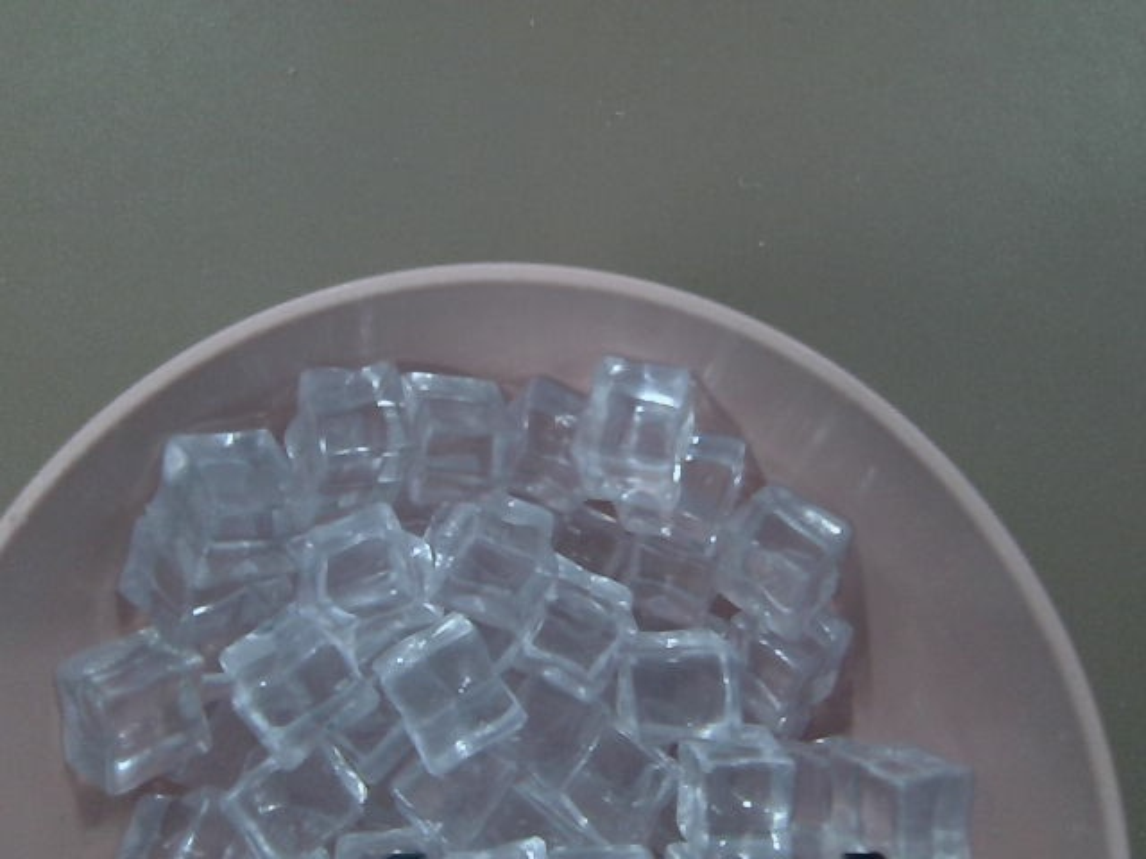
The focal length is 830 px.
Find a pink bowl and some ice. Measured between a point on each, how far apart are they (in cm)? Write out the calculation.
Pink bowl: pixel (964, 671), depth ≈ 16.0 cm
Ice: pixel (129, 689), depth ≈ 16.2 cm
Gap across the image ≈ 16.2 cm
Depth gap = 16.2 - 16.0 = 0.2 cm
Total distance = √(gap across the image² + depth gap²) = √(16.2² + 0.2²) = 16.2 cm
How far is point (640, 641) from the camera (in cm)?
18.2
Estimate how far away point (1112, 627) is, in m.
0.228
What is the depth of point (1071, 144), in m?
0.250
